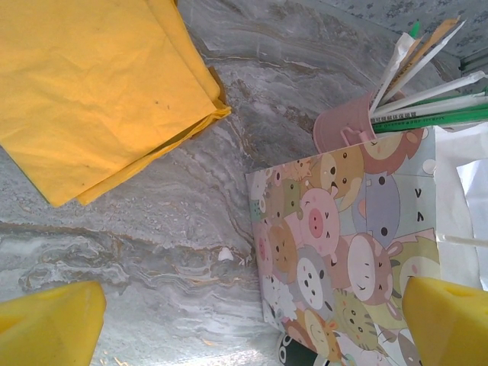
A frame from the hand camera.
In the end effector frame, the vertical misalignment between the approach axis and the yellow napkin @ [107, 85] is 3.1 cm up.
Relative to the end effector, the cartoon-printed bag @ [343, 217] falls on the right.
The fingertips would come level with the cartoon-printed bag @ [343, 217] after a forward move of 14.2 cm.
